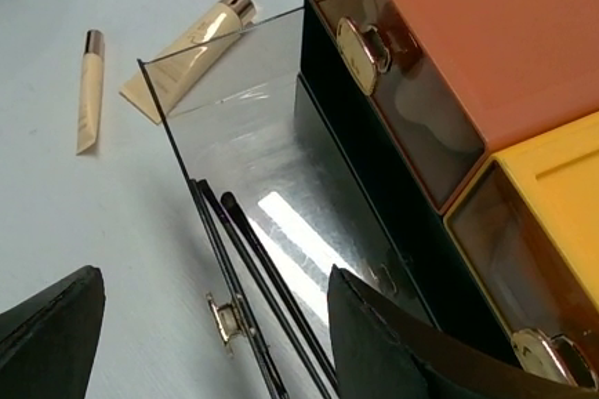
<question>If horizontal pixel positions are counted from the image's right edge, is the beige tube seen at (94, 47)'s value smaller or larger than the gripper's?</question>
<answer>Larger.</answer>
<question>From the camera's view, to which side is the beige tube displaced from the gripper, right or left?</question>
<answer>Left.</answer>
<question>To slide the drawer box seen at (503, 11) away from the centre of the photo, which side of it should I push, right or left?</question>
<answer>Left.</answer>
